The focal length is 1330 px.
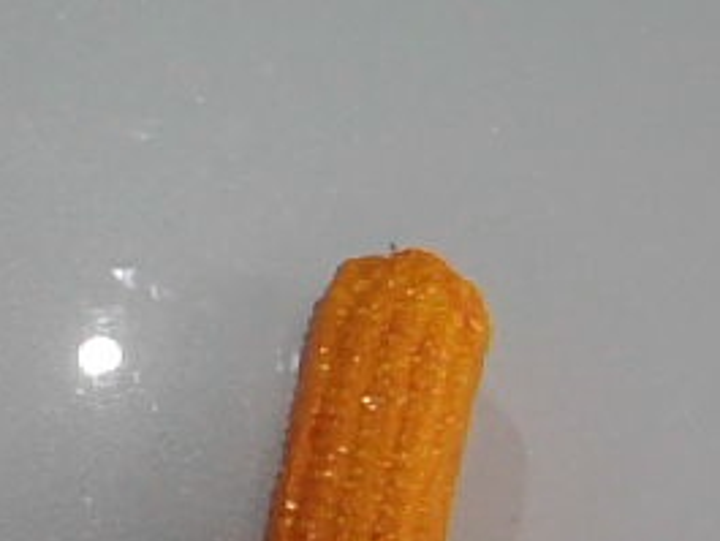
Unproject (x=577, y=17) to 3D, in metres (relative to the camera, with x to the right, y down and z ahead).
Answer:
(0.071, -0.082, 0.442)

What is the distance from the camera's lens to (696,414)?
14.09 inches

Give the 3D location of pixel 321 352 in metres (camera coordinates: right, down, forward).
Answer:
(-0.009, 0.020, 0.327)

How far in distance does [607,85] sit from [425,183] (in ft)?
0.23

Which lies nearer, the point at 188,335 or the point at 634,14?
the point at 188,335

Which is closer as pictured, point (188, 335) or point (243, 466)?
point (243, 466)

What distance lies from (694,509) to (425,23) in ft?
0.60

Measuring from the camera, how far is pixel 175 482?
0.35 metres

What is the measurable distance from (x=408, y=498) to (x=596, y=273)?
11.0cm

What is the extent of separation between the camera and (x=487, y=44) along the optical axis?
17.15 inches

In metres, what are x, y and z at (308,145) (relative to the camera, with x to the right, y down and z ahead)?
(-0.016, -0.038, 0.413)

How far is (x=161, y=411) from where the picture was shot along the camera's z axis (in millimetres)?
361

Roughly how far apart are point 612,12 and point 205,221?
0.502 feet

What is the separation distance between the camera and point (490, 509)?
34.3 centimetres

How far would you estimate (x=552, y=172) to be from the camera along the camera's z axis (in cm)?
40.5

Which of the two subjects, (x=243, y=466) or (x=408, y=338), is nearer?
(x=408, y=338)

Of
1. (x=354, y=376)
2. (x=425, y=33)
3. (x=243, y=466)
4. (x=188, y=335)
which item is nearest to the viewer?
(x=354, y=376)

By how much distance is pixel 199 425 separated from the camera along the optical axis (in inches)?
14.12

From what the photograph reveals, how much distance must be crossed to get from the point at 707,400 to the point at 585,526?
2.00 inches

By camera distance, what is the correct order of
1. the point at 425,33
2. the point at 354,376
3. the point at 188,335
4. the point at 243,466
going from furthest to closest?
the point at 425,33 > the point at 188,335 > the point at 243,466 > the point at 354,376

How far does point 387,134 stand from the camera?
41.5 cm

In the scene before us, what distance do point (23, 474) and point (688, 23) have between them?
0.25 metres

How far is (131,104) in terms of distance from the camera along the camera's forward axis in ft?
1.39
